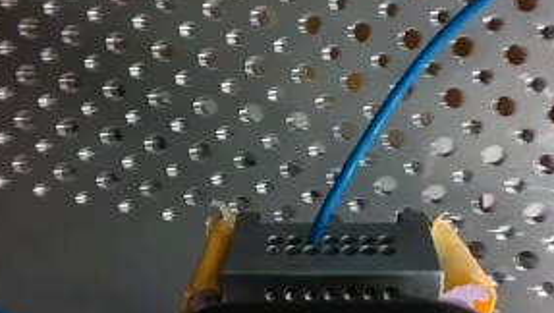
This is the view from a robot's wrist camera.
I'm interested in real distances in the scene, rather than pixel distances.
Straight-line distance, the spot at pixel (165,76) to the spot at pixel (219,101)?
Around 2.5 centimeters.
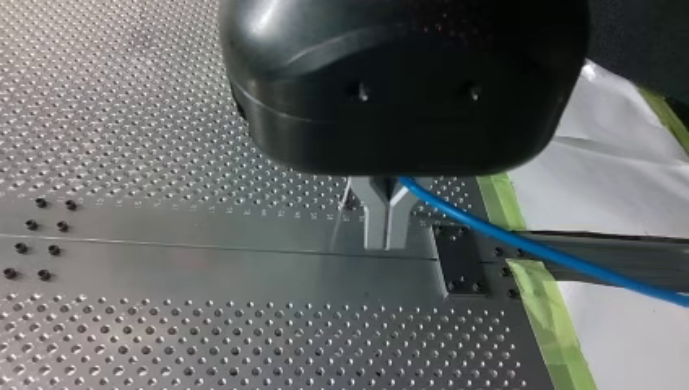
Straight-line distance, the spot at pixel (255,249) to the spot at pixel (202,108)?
Around 25.1 centimeters.
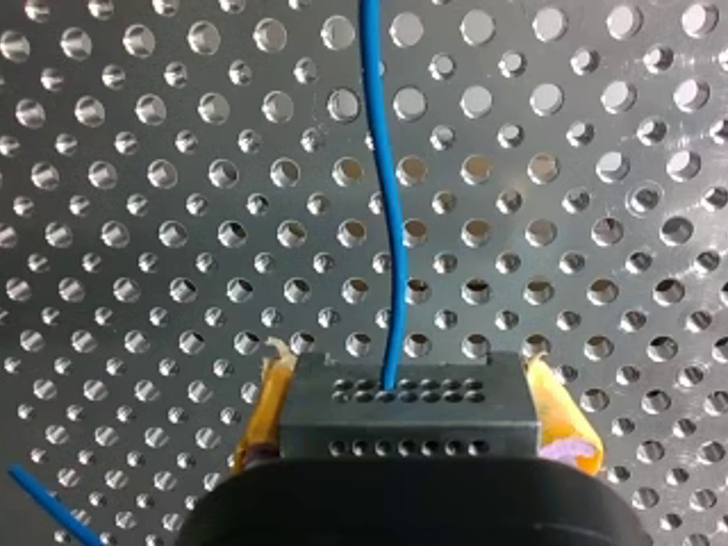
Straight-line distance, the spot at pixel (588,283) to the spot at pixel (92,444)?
Around 19.4 centimeters.
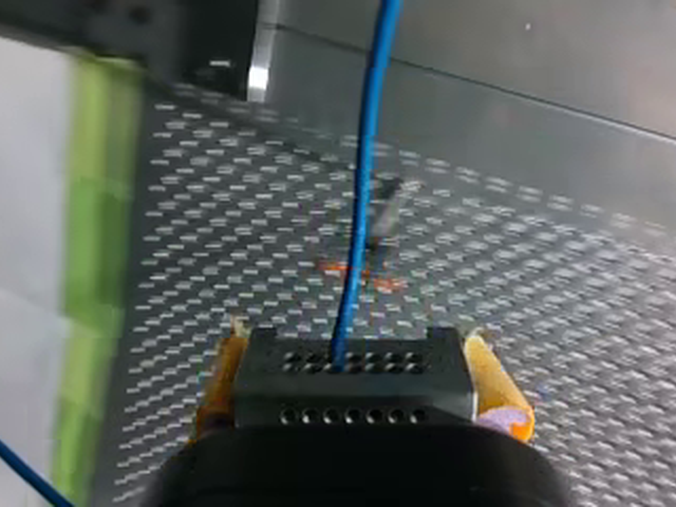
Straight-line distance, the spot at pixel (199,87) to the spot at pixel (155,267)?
Around 14.4 centimeters.
